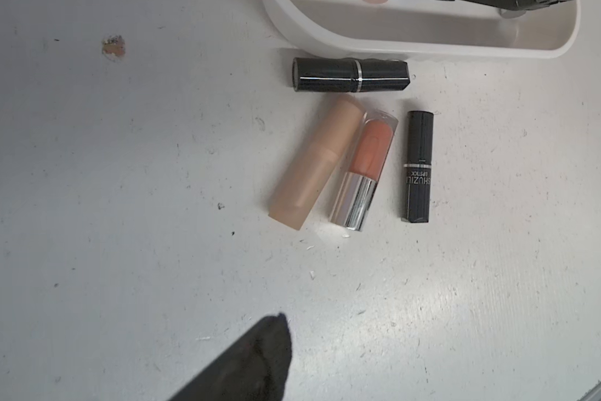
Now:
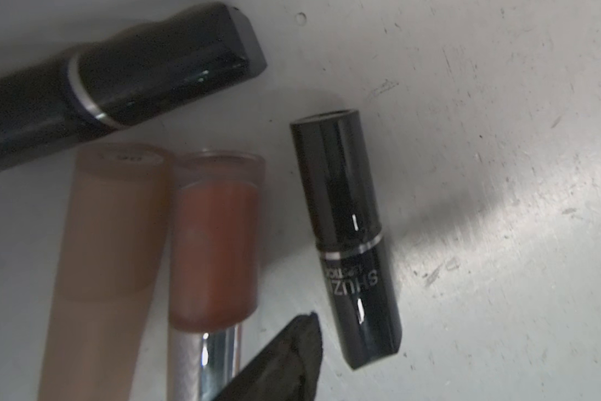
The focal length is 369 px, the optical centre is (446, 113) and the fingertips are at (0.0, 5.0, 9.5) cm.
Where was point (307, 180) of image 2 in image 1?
[410, 133]
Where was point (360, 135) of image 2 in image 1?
[432, 124]
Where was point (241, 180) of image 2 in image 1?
[389, 125]
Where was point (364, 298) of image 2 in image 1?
[423, 187]
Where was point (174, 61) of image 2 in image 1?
[390, 71]
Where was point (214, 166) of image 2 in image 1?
[380, 117]
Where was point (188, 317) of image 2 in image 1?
[359, 170]
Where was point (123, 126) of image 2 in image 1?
[359, 91]
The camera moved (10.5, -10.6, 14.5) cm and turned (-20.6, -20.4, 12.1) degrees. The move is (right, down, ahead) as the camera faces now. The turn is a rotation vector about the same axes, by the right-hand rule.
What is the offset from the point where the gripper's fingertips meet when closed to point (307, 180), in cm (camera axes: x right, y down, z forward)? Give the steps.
Same point in image 1: (410, 133)
Lens distortion: small
Corrected for the turn = (410, 133) rotated by (20.6, 20.4, -12.1) degrees = (536, -12)
Disparity in x = 536 - 307 = 229 px
Pixels from centre = 536 - 446 = 90 px
Depth = (focal length * move right - pixels from centre * move ahead) / disparity = (369 * 10.5 - 90 * 14.5) / 229 = (3874.5 - 1305) / 229 = 2569.5 / 229 = 11.2 cm
Right of the camera ~ -4.3 cm
Down from the camera ~ 1.9 cm
From the fingertips = (right, down, depth) - fingertips = (-4.3, 1.9, 11.2) - (0.0, 5.0, 9.5) = (-4.3, -3.1, 1.7) cm
Between the fingers? no
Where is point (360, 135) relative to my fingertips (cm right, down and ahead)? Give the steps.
Same point in image 1: (432, 124)
Lens distortion: small
Corrected for the turn = (432, 124) rotated by (20.6, 20.4, -12.1) degrees = (559, -29)
Disparity in x = 559 - 360 = 199 px
Pixels from centre = 559 - 446 = 113 px
Depth = (focal length * move right - pixels from centre * move ahead) / disparity = (369 * 10.5 - 113 * 14.5) / 199 = (3874.5 - 1638.5) / 199 = 2236 / 199 = 11.2 cm
Right of the camera = (x - centre x) * depth / focal length = (360 - 446) * 11.2 / 369 = -2.6 cm
Down from the camera = (y - centre y) * depth / focal length = (135 - 113) * 11.2 / 369 = 0.7 cm
From the fingertips = (right, down, depth) - fingertips = (-2.6, 0.7, 11.2) - (0.0, 5.0, 9.5) = (-2.6, -4.3, 1.7) cm
Between the fingers? no
